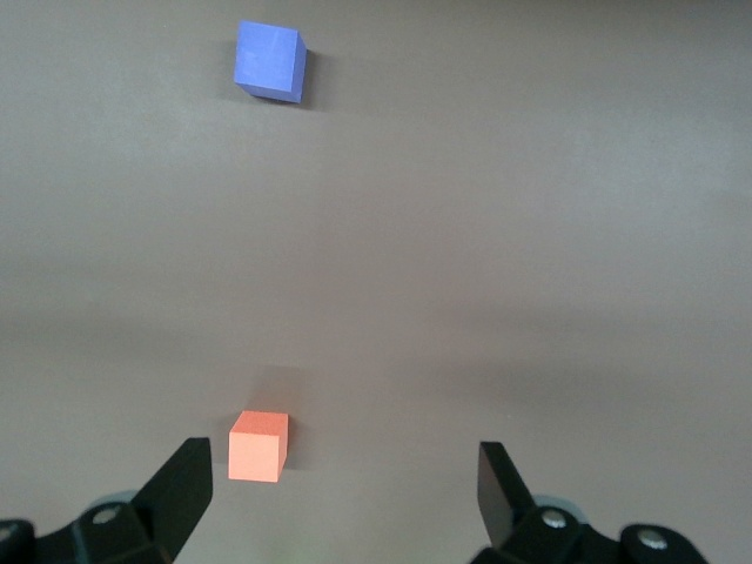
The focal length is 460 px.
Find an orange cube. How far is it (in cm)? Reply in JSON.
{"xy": [260, 447], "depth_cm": 54.7}
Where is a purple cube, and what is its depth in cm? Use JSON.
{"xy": [270, 62], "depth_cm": 46.1}
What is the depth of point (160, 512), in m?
0.12
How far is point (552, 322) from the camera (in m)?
0.58
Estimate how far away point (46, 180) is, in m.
0.54
